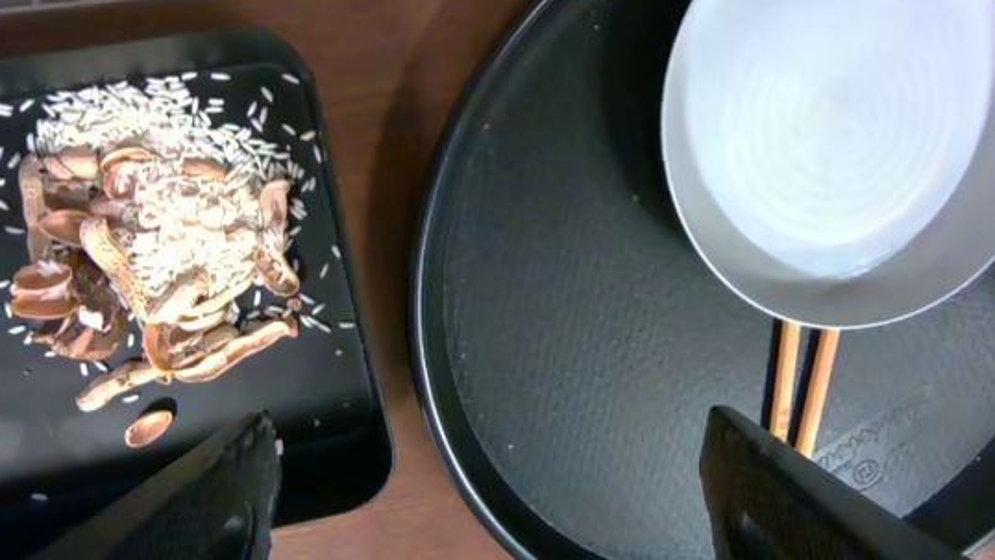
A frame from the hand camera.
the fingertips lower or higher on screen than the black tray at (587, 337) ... lower
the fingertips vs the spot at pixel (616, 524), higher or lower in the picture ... higher
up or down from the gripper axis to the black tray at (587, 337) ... down
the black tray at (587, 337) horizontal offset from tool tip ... 4.3 centimetres to the right
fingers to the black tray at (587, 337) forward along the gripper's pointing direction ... 15.9 centimetres
